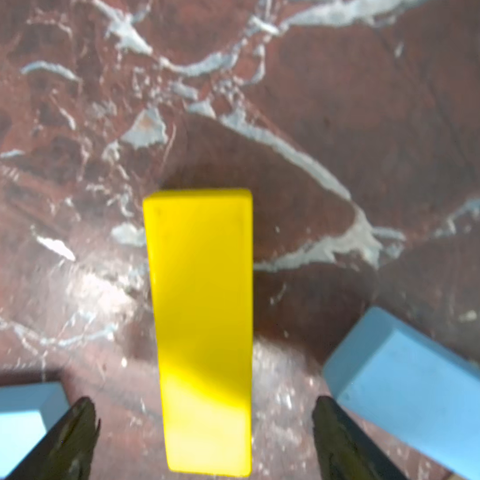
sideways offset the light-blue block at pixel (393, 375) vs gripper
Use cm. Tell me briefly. Something like 5.5 cm to the right.
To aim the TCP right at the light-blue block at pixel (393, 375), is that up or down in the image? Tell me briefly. Looks like up.
